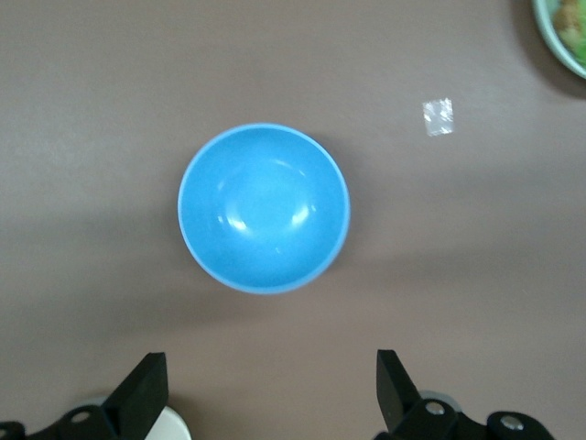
| pixel (465, 236) observed depth | 0.350 m |
| pixel (425, 330) depth from viewpoint | 0.363 m |
| range to the blue bowl at (264, 209) | 0.329 m |
| pixel (385, 71) depth estimate | 0.322 m |
| lens-to-pixel (206, 31) distance | 0.310 m |
| d(pixel (167, 212), pixel (292, 69)) | 0.175 m |
| pixel (292, 69) depth from viewpoint | 0.318 m |
| distance camera to pixel (167, 212) | 0.333 m |
